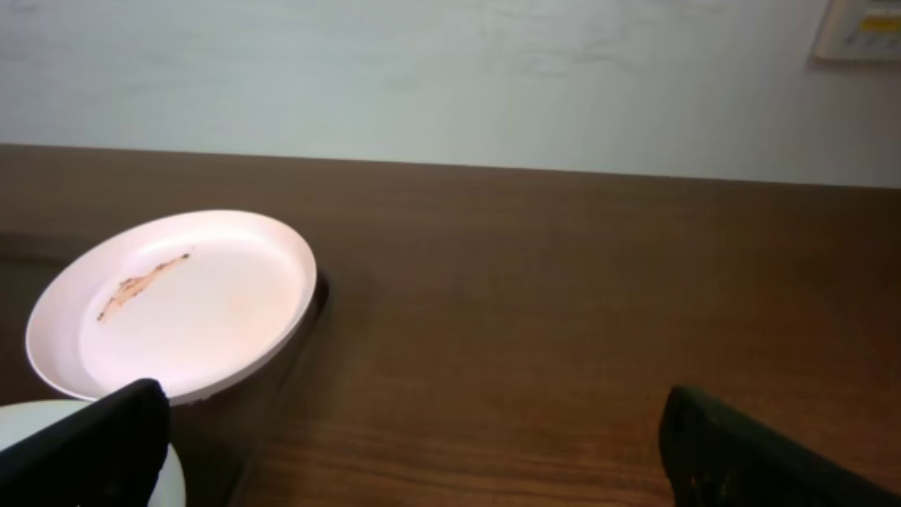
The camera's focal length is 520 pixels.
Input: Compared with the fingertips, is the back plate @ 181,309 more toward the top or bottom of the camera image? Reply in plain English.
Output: The back plate @ 181,309 is closer to the top edge than the fingertips.
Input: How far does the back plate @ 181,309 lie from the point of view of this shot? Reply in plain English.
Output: By my estimate, the back plate @ 181,309 is 36.9 centimetres from the camera.
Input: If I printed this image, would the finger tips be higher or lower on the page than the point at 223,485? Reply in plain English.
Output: In the image, the finger tips appear higher than the point at 223,485.
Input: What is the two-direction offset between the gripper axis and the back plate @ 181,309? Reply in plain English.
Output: The alignment correction needed for the back plate @ 181,309 in the tool frame is 16.8 centimetres left and 14.1 centimetres down.
